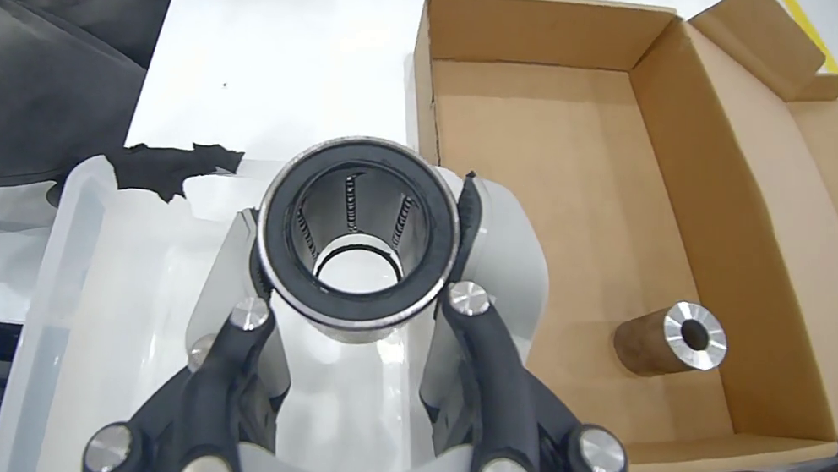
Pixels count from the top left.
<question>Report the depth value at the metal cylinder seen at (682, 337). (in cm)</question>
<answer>23.3 centimeters</answer>
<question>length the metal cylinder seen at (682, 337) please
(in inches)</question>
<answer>2.4 inches</answer>
